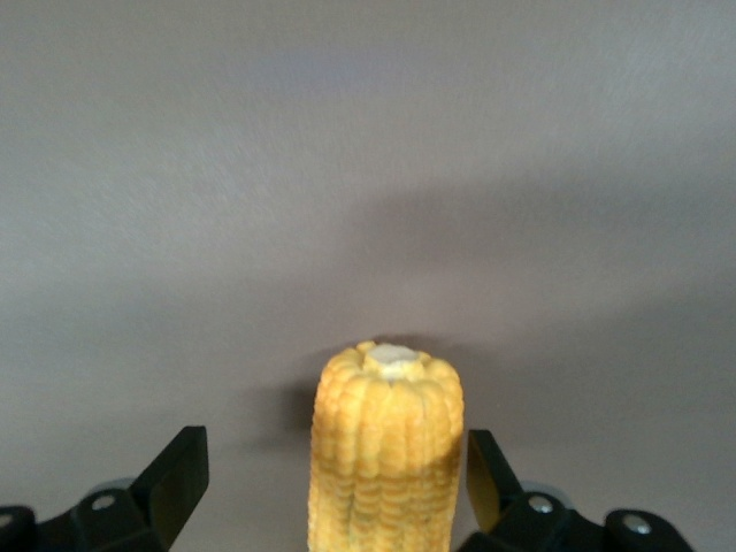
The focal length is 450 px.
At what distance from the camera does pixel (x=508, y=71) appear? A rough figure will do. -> 6 inches.
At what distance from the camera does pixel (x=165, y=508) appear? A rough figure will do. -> 5 inches.
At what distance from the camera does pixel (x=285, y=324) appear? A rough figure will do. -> 7 inches.
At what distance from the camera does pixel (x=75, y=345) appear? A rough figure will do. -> 7 inches.
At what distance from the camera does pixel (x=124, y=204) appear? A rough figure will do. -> 7 inches.
